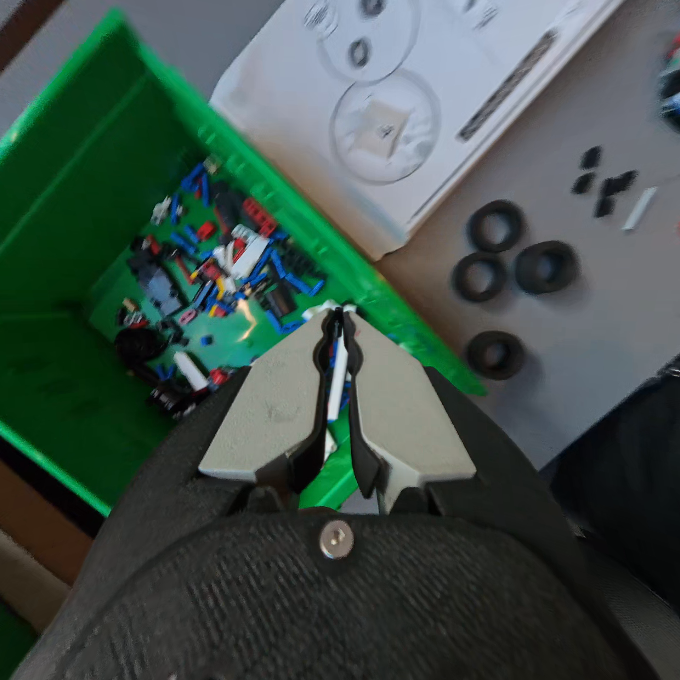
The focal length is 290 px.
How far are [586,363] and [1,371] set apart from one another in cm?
46.4

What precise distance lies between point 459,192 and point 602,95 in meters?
0.141

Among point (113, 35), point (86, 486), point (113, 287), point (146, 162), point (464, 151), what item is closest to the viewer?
point (113, 35)

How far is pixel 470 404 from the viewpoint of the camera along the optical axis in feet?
0.267

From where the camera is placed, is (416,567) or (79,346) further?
(79,346)

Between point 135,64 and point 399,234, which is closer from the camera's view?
point 135,64

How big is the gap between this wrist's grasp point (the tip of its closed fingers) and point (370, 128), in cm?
17.7

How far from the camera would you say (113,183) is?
19.7 cm

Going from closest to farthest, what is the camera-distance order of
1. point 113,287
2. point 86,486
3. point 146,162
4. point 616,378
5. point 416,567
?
point 416,567 < point 86,486 < point 146,162 < point 113,287 < point 616,378

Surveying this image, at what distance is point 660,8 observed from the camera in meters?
0.234

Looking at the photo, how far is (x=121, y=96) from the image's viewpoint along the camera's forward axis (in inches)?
6.39

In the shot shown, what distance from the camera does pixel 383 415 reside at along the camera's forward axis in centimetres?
7.8

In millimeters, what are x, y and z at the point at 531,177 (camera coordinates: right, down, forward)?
(168, -143, 251)

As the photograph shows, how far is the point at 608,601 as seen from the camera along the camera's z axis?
1.003 feet

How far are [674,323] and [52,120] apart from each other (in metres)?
0.495

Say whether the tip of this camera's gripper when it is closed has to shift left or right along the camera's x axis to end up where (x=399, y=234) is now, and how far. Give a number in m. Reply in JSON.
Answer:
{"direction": "right", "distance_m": 0.051}

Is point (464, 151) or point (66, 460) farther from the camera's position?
point (464, 151)

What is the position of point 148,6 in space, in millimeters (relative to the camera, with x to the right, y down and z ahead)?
(-151, -264, 225)

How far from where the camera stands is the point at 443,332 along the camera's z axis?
10.57 inches

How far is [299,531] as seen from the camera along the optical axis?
0.166 feet

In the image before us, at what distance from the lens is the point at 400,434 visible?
0.073m

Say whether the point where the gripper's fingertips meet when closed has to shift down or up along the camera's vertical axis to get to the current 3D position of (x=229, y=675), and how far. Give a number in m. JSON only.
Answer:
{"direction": "down", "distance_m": 0.058}

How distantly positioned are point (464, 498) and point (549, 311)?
0.905ft

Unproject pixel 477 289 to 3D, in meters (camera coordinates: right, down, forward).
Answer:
(0.127, -0.046, 0.263)

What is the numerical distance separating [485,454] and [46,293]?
0.307 meters

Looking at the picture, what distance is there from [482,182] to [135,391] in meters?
0.353

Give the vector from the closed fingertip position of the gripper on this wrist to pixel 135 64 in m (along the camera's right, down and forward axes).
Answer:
(-0.111, -0.134, 0.002)
